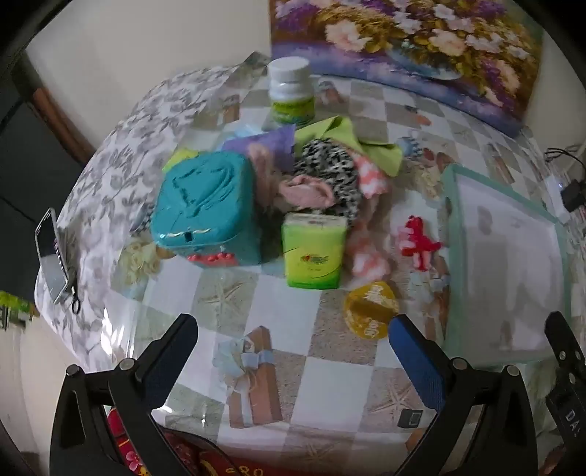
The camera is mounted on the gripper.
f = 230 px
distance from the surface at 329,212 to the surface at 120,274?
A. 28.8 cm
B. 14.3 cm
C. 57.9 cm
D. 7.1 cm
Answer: A.
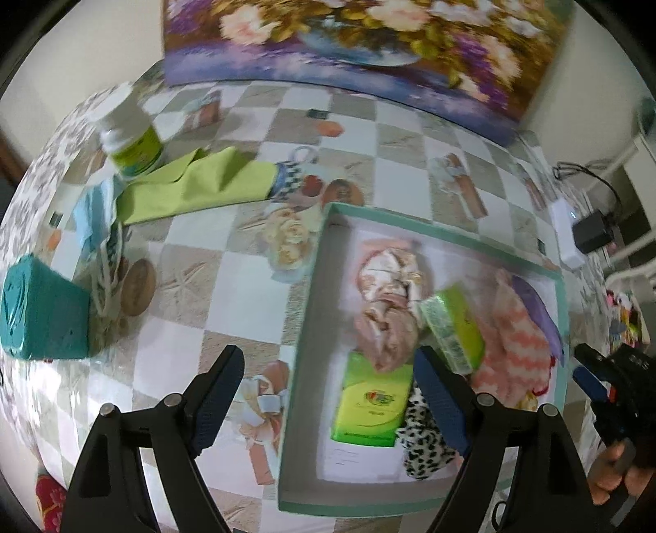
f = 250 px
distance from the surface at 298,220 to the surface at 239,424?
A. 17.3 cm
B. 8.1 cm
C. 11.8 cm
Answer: A.
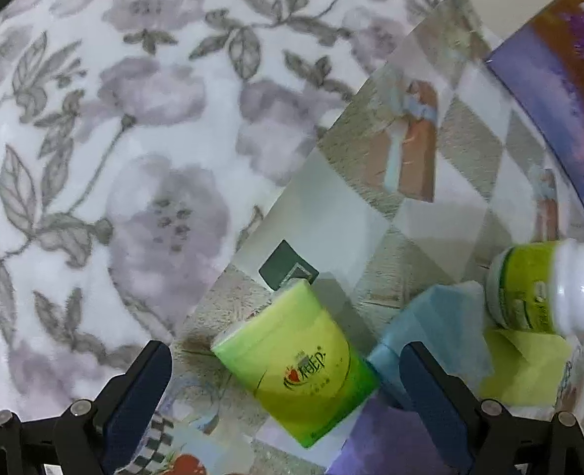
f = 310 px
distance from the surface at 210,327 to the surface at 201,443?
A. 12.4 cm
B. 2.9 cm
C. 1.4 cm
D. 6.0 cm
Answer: D.
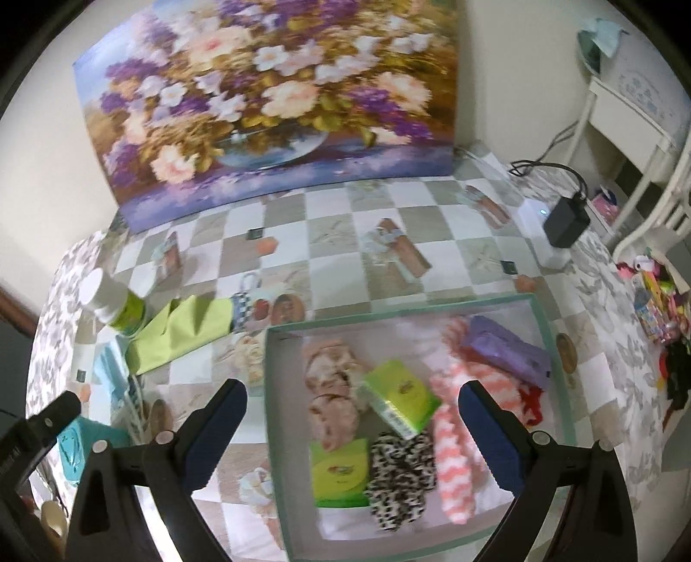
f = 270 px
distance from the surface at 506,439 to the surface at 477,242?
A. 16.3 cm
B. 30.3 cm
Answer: B.
